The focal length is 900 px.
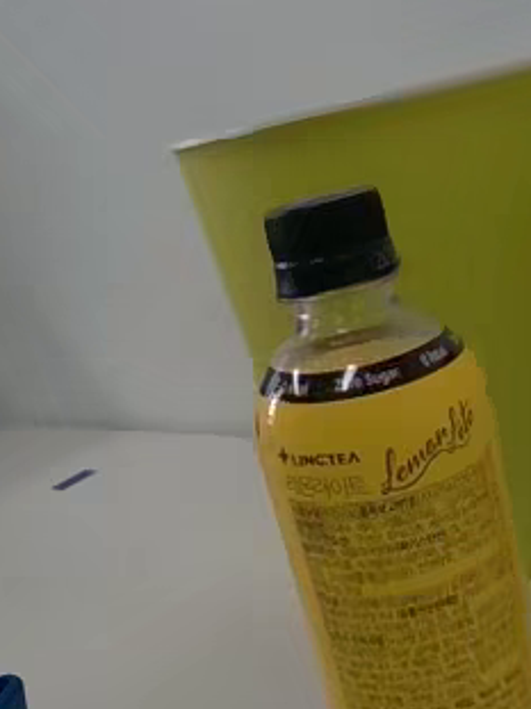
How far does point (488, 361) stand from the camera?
1.233 ft

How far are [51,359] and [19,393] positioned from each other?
82 millimetres

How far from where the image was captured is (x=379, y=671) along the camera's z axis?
0.22 m

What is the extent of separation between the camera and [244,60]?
0.61 m

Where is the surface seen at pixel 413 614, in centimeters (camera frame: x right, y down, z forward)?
(3.7, 6.5, 21.7)

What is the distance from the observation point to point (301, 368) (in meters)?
0.22

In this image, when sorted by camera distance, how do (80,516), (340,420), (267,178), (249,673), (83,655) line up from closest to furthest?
1. (340,420)
2. (267,178)
3. (249,673)
4. (83,655)
5. (80,516)

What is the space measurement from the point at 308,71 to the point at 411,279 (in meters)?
0.26

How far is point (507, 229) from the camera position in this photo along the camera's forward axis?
0.36 metres

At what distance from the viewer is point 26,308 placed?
89.5cm

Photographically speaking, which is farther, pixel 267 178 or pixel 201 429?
pixel 201 429

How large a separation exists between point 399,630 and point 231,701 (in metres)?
0.19

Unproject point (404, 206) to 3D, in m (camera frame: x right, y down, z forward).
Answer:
(0.054, -0.057, 0.349)

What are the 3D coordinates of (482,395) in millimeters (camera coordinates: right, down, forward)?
(54, 10, 221)

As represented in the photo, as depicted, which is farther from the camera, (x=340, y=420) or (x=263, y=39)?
(x=263, y=39)

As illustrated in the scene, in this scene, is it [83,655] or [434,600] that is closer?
[434,600]

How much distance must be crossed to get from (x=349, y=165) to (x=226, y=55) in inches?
12.07

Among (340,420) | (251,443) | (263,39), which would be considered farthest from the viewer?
(251,443)

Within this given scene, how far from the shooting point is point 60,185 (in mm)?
798

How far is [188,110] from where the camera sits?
66.3cm

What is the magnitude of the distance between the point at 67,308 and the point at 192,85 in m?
0.28

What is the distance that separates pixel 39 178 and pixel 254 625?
50.8 cm

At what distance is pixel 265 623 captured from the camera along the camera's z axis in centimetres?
44.0
